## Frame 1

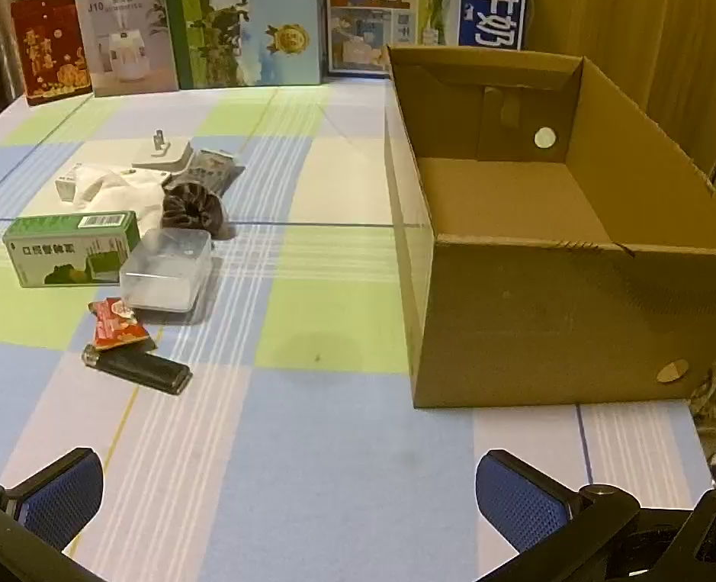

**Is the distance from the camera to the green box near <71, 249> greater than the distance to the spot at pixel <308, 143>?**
no

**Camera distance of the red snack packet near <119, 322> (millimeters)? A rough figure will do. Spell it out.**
three hundred eighty-eight millimetres

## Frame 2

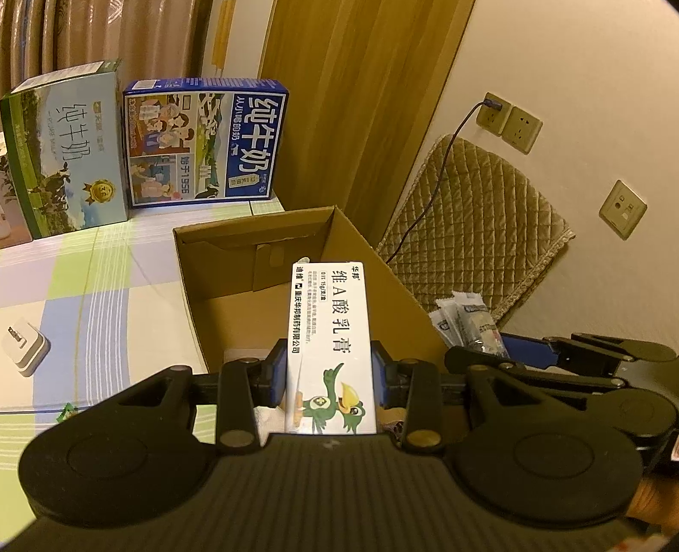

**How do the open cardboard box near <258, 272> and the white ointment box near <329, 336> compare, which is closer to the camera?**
the white ointment box

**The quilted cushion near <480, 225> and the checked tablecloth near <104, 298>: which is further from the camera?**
the quilted cushion

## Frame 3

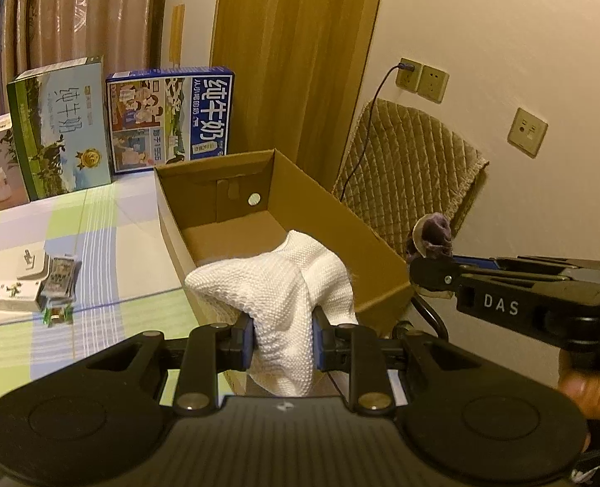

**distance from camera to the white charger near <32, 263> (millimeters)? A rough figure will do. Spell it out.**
three hundred forty millimetres

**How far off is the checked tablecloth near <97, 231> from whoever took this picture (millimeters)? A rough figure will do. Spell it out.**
four hundred sixty-five millimetres

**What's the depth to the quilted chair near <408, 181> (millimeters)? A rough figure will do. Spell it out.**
seven hundred eighty millimetres

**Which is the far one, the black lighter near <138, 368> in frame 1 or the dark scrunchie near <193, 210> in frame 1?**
the dark scrunchie

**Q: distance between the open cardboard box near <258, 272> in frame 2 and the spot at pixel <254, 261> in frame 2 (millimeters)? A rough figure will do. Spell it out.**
twenty-two millimetres

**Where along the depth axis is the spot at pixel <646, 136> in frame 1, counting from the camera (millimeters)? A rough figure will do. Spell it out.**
four hundred twenty-one millimetres

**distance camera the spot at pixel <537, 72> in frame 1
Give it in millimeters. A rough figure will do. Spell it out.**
five hundred thirty-four millimetres

